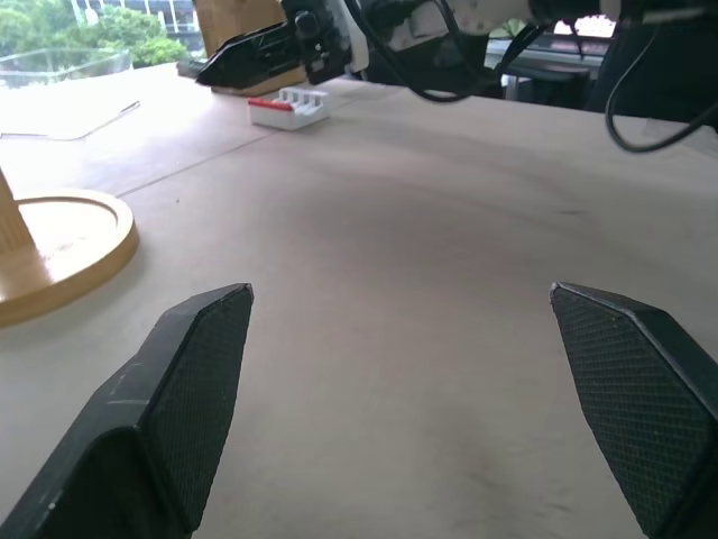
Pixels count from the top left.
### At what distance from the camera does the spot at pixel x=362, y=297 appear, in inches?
Its depth is about 8.3 in.

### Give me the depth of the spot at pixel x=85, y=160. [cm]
Maybe 36.1 cm.

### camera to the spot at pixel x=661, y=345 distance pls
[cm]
About 6.7 cm.

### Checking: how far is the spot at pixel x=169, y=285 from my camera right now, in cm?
The depth is 22.0 cm.

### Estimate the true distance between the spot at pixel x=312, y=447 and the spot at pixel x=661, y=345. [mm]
Around 108 mm, point to point.

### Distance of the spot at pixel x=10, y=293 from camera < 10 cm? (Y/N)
N

